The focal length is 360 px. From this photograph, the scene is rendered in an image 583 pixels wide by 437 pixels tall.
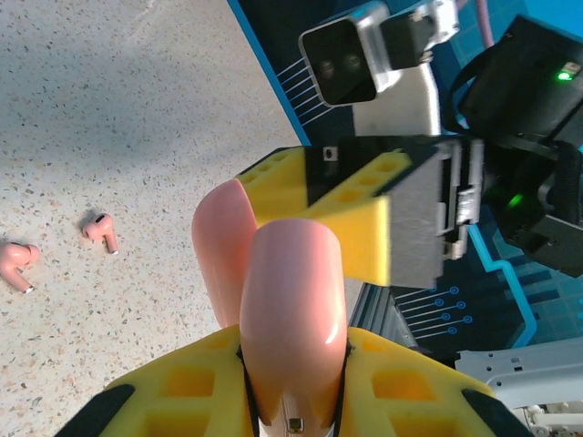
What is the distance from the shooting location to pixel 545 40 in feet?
0.594

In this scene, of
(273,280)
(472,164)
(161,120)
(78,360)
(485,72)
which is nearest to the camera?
(273,280)

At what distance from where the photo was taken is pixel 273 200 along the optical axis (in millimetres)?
189

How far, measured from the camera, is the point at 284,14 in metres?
0.671

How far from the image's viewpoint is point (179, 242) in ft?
1.109

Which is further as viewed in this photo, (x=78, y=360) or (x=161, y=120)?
(x=161, y=120)

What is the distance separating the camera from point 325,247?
0.235ft

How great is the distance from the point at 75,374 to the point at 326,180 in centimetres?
20.2

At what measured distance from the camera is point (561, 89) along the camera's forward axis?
0.610ft

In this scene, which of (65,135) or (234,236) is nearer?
(234,236)

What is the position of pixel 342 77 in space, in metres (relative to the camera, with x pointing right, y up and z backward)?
(0.026, 0.072, -0.182)

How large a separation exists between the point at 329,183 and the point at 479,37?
0.532 meters

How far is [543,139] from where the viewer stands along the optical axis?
20.9 cm

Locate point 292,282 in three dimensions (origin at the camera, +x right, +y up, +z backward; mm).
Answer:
(0, -12, -63)

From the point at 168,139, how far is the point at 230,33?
0.314 metres

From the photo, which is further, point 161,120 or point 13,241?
point 161,120

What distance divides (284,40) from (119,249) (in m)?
0.563

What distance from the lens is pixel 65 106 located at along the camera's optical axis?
28.8 centimetres

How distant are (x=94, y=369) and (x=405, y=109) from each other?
254mm

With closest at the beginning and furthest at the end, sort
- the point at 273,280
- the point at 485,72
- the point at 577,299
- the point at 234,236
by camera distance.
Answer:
the point at 273,280
the point at 234,236
the point at 485,72
the point at 577,299

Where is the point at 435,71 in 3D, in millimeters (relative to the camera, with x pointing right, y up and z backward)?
(250, 254, -610)

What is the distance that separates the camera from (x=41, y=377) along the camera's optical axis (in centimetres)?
21.0

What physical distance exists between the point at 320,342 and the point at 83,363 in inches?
9.25
